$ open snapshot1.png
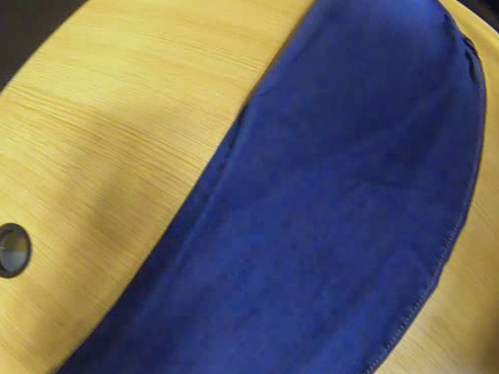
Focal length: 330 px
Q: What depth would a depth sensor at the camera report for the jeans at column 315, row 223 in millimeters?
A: 218
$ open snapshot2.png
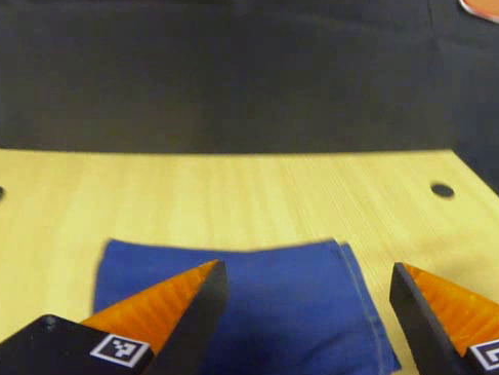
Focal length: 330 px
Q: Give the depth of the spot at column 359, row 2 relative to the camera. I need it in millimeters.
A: 374
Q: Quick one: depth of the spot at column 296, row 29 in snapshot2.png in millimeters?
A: 421
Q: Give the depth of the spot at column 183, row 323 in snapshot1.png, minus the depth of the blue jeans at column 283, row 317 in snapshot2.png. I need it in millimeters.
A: -149
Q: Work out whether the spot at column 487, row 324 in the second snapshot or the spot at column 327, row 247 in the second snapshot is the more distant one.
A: spot at column 327, row 247 in the second snapshot
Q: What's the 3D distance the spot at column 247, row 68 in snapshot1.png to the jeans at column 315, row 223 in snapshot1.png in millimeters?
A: 146
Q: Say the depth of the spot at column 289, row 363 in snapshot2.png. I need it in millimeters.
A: 294
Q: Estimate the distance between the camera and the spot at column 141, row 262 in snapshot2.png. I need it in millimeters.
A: 398
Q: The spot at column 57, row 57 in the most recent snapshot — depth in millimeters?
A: 411
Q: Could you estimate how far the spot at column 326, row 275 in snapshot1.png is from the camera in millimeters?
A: 207
